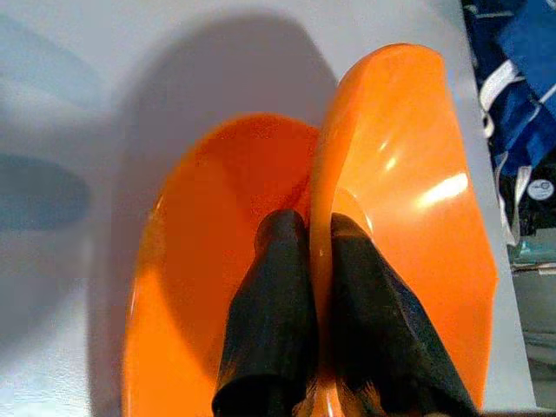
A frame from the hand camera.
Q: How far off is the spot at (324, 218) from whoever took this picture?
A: Estimated at 78 mm.
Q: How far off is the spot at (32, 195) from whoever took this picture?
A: Estimated at 89 mm.
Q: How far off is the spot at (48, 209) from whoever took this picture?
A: Estimated at 91 mm.
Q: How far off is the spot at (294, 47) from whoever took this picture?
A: Estimated at 180 mm.
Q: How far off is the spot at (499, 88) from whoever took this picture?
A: Estimated at 566 mm.
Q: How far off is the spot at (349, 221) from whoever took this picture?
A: Estimated at 80 mm.
